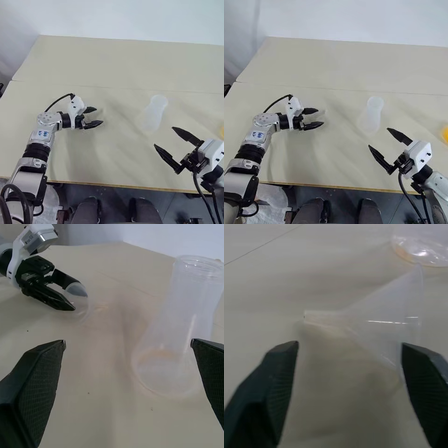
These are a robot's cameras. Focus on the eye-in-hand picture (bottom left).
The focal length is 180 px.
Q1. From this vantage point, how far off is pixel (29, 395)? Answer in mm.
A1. 63 millimetres

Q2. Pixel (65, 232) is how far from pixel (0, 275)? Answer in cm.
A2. 81.2 centimetres

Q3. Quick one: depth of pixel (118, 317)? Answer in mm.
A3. 307 millimetres

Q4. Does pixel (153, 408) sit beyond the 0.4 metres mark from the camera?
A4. No

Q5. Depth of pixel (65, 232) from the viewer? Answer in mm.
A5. 978 millimetres

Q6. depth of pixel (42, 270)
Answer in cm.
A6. 28.3 centimetres

